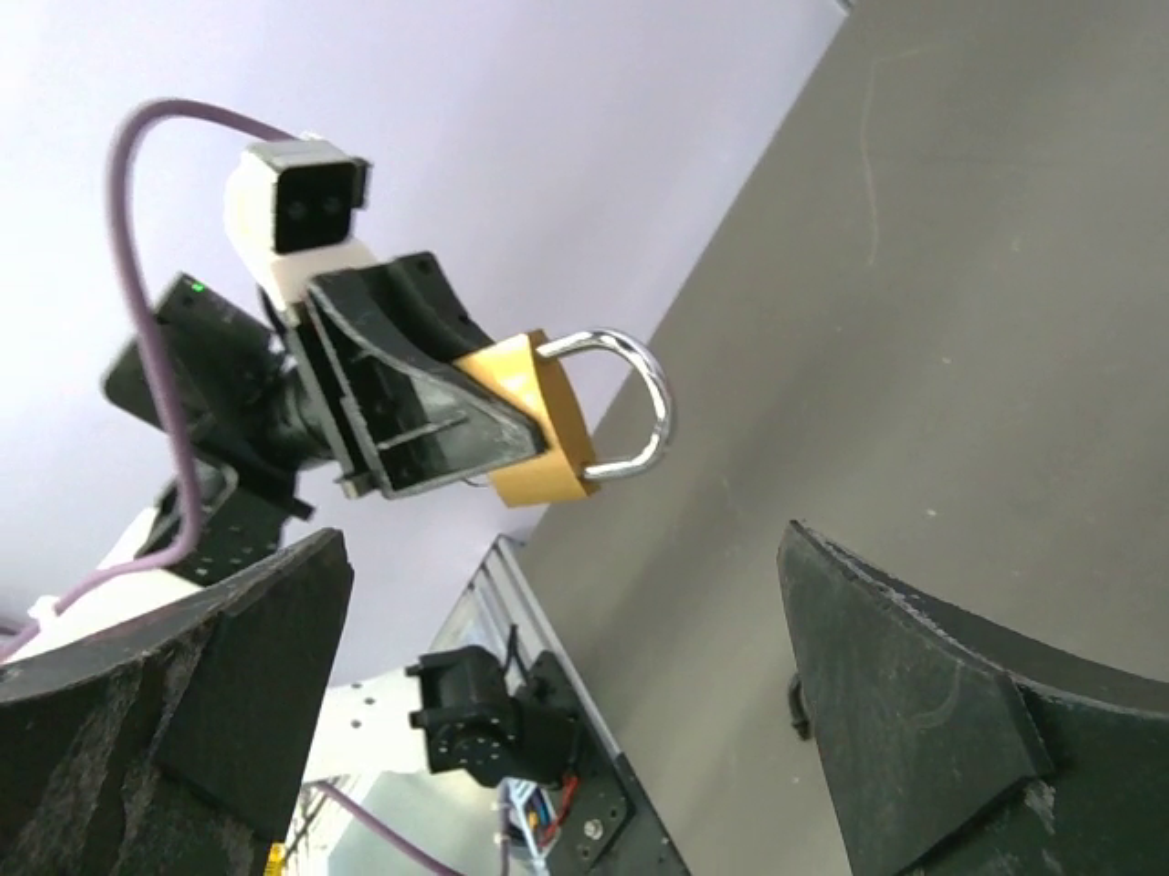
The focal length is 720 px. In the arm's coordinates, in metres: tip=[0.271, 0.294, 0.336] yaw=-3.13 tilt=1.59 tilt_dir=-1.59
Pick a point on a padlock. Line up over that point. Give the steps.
Padlock: pixel (565, 424)
Going straight down, the gripper lands at: (1146, 814)
Error right in the picture ≈ -0.057 m
Error up in the picture ≈ 0.102 m
Picture right, in the arm's axes = (cos(yaw), sin(yaw)) = (cos(-3.13), sin(-3.13)) = (-1.000, -0.012)
Picture up, in the arm's axes = (-sin(yaw), cos(yaw)) = (0.012, -1.000)
Move = error right × picture right + error up × picture up = -0.057 × (-1.000, -0.012) + 0.102 × (0.012, -1.000) = (0.058, -0.101) m
New position = tip + move = (0.271, 0.294) + (0.058, -0.101) = (0.329, 0.193) m
Distance to move = √(0.058² + (-0.101)²) = 0.116 m
Lined up before the move (within 0.02 m)? 0.116 ≥ 0.02, so no
